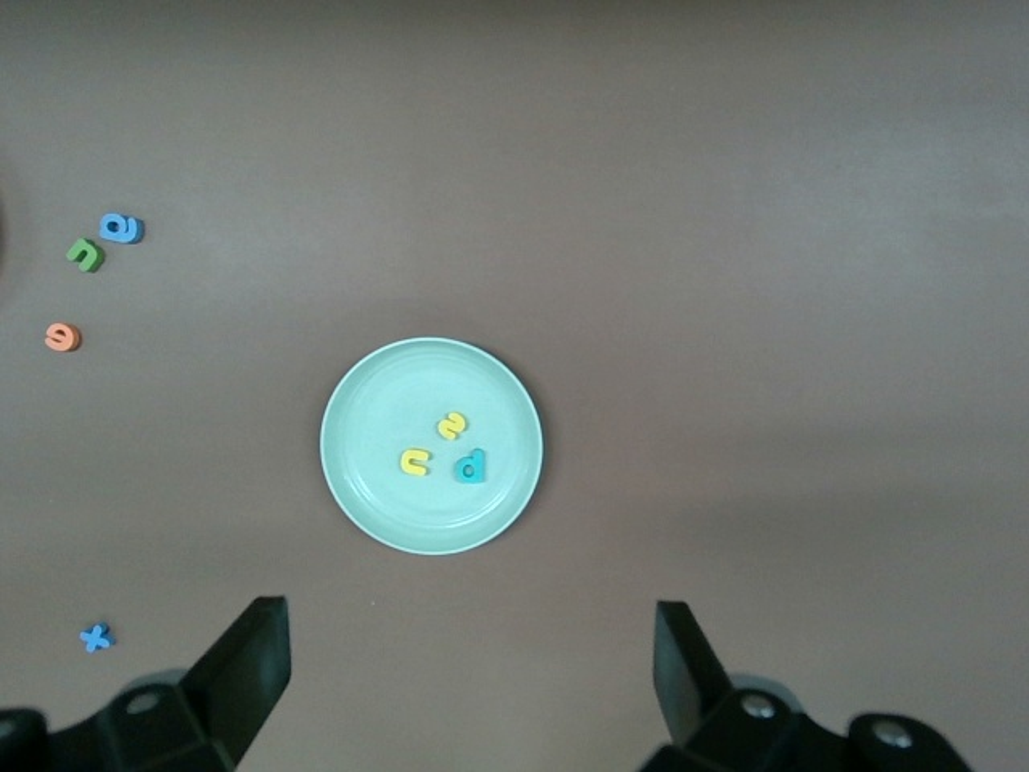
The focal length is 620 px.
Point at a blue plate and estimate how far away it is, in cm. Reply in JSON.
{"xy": [430, 425], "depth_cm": 57.4}
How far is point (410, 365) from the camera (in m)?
0.56
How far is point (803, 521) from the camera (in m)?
0.58
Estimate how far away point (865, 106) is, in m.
0.53
